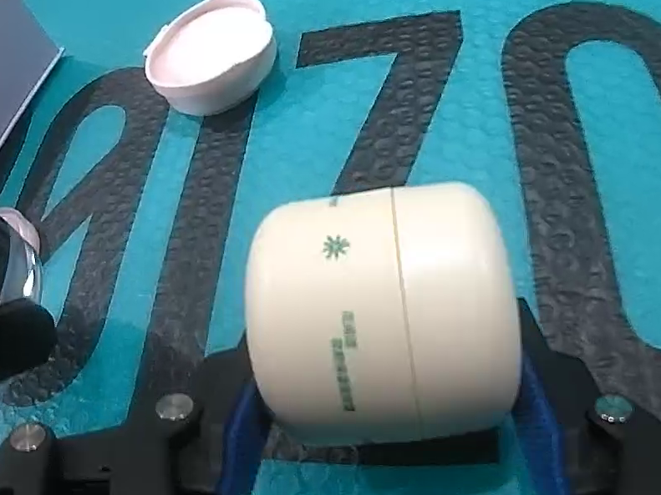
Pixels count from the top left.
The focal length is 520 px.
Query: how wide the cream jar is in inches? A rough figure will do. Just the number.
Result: 2
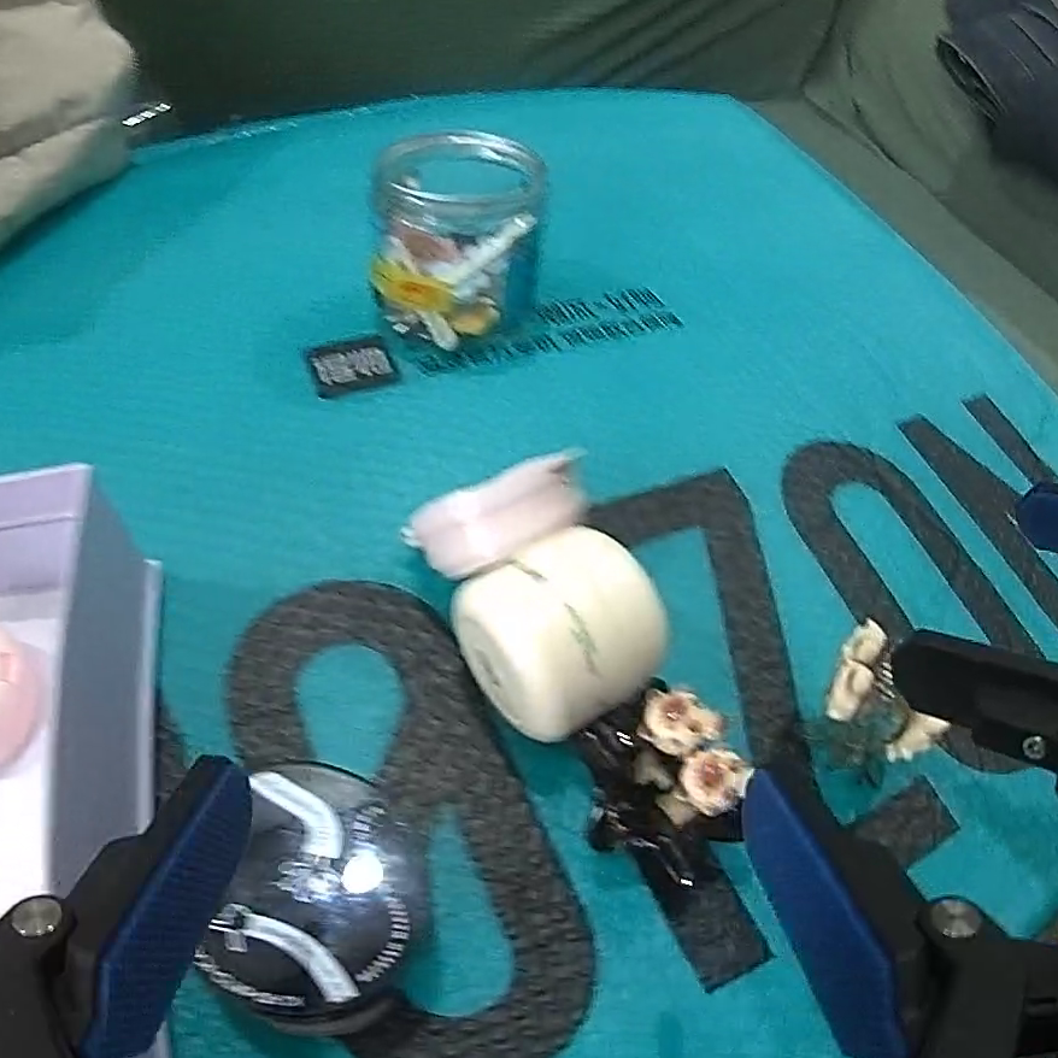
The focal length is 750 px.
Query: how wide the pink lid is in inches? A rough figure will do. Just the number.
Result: 1
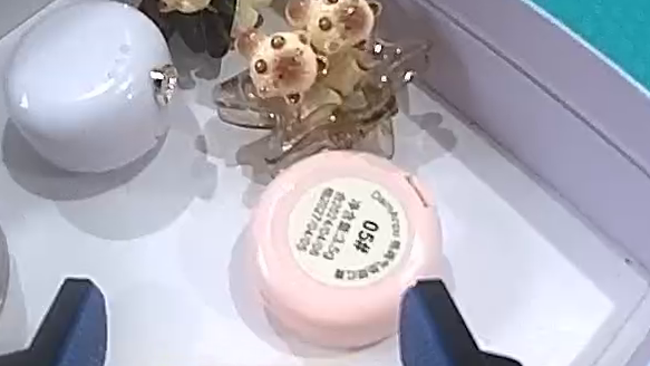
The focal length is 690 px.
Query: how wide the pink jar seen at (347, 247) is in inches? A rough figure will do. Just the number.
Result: 2
